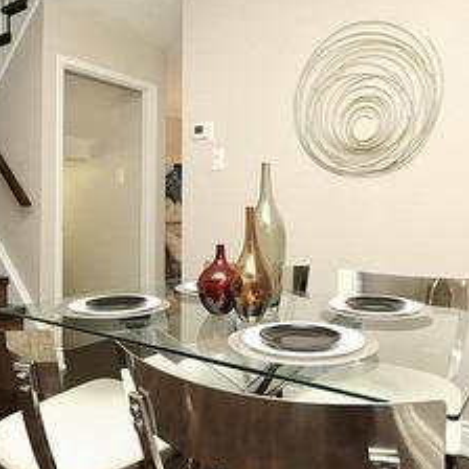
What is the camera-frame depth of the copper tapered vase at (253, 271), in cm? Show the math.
Opposite edges: (251, 206), (253, 322)
True size parallel to the image plane ≈ 31.5 cm
Size in pixels = √((253 - 251)² + (322 - 206)²) = 116 px
Focal length ≈ 490 px
Distance = focal length × true size / size in pixels = 490 × 31.5 / 116 = 133.1 cm
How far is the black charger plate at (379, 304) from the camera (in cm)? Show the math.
Opposite edges: (345, 303), (406, 305)
True size parallel to the image plane ≈ 18.8 cm
Size in pixels = √((406 - 345)² + (305 - 303)²) = 61 px
Distance = focal length × true size / size in pixels = 490 × 18.8 / 61 = 151.0 cm
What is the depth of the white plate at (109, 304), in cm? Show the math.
Opposite edges: (65, 306), (167, 306)
True size parallel to the image plane ≈ 29.8 cm
Size in pixels = 167 - 65 = 102 px
Distance = focal length × true size / size in pixels = 490 × 29.8 / 102 = 143.2 cm
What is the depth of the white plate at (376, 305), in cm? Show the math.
Opposite edges: (328, 305), (424, 305)
True size parallel to the image plane ≈ 28.1 cm
Size in pixels = 424 - 328 = 96 px
Distance = focal length × true size / size in pixels = 490 × 28.1 / 96 = 143.4 cm
